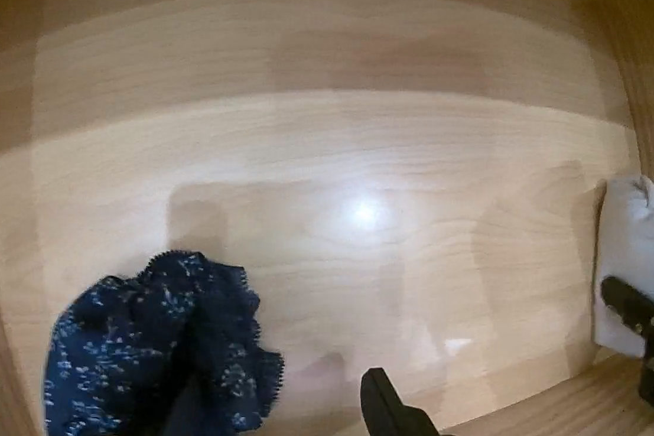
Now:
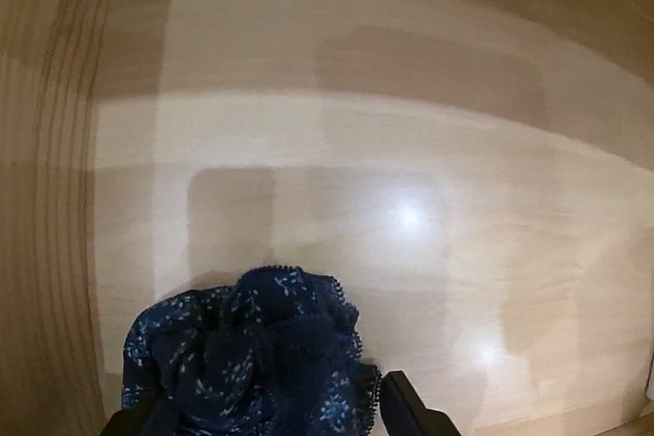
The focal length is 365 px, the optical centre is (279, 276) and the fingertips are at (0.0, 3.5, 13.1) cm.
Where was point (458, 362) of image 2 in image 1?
[395, 336]
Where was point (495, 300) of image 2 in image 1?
[422, 266]
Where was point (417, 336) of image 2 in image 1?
[348, 315]
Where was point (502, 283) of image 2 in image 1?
[423, 252]
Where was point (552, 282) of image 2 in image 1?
[474, 239]
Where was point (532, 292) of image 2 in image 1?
[457, 252]
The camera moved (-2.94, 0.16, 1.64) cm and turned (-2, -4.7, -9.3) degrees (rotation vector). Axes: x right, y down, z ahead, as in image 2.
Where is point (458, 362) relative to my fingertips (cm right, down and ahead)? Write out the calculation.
In image 1: (395, 336)
Lens distortion: too large to triangulate
Depth by eye ≈ 14.3 cm
Right of the camera ≈ 7.8 cm
Down from the camera ≈ 3.8 cm
Offset = (right, down, depth) − fingertips = (7.8, 3.8, 14.3) − (0.0, 3.5, 13.1) = (7.8, 0.3, 1.2) cm
Between the fingers? no
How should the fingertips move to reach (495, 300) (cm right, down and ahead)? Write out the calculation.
In image 1: (422, 266)
Lens distortion: too large to triangulate
Depth by eye ≈ 13.9 cm
Right of the camera ≈ 9.4 cm
Down from the camera ≈ 1.1 cm
Offset = (right, down, depth) − fingertips = (9.4, 1.1, 13.9) − (0.0, 3.5, 13.1) = (9.4, -2.4, 0.8) cm
Between the fingers? no
